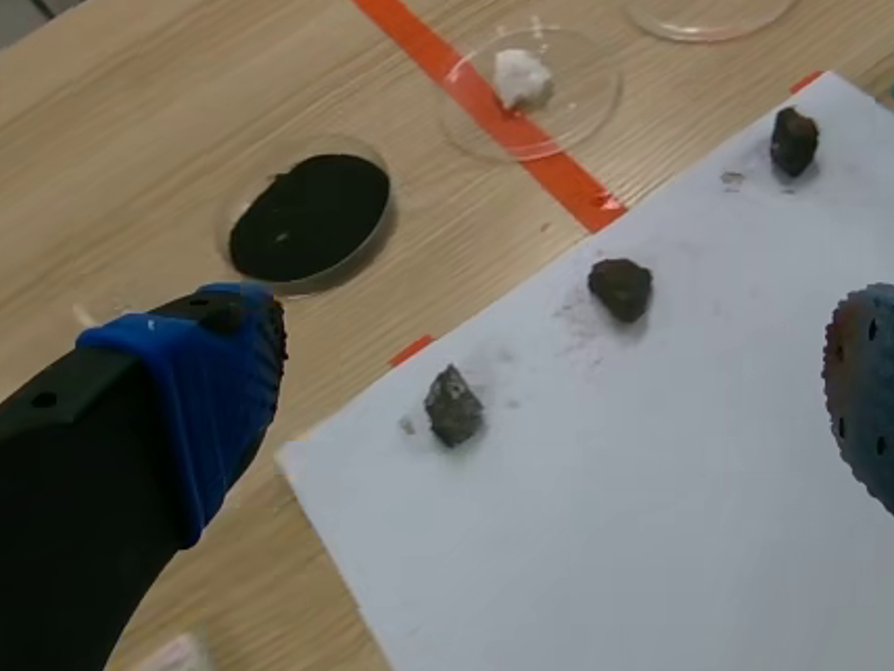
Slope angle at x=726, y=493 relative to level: 0°
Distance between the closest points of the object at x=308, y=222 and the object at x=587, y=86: 3 centimeters
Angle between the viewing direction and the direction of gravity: 34°
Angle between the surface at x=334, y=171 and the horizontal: 3°
